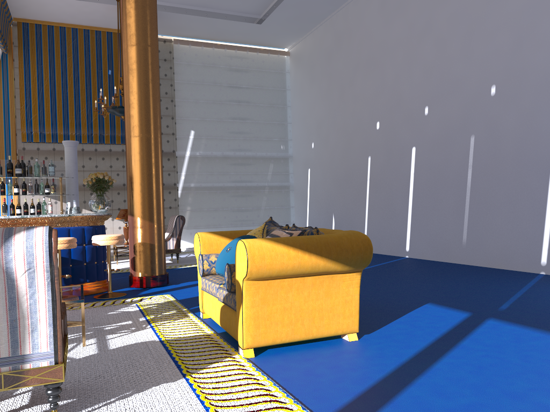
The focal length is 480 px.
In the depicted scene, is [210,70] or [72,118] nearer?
[72,118]

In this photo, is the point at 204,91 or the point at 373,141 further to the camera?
the point at 204,91

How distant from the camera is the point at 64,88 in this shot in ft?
38.8

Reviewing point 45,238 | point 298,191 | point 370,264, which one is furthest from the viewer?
point 298,191

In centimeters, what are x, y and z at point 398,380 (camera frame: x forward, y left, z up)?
(280, -66, -100)

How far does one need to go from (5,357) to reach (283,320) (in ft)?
5.81

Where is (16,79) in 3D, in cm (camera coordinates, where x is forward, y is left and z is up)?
(1154, 650, 319)

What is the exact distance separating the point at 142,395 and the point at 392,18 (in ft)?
29.6

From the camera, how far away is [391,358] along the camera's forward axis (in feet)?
10.6

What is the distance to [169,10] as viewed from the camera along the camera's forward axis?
11398 mm

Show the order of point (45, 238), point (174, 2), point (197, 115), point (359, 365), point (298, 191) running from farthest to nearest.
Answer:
point (298, 191) → point (197, 115) → point (174, 2) → point (359, 365) → point (45, 238)

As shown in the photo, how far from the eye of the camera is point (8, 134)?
11433 millimetres

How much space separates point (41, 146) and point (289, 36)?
7.10m

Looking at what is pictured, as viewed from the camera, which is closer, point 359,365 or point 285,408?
point 285,408

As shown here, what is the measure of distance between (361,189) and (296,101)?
4.28 m

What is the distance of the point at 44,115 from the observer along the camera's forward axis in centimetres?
1164

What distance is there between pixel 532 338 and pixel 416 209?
5.70 meters

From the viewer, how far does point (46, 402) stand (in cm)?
263

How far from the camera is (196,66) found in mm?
13147

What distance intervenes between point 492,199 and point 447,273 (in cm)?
146

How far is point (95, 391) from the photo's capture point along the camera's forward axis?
2.76 m

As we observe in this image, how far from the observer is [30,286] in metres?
2.19

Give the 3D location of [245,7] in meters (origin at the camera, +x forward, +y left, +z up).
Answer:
(11.79, 0.98, 5.05)
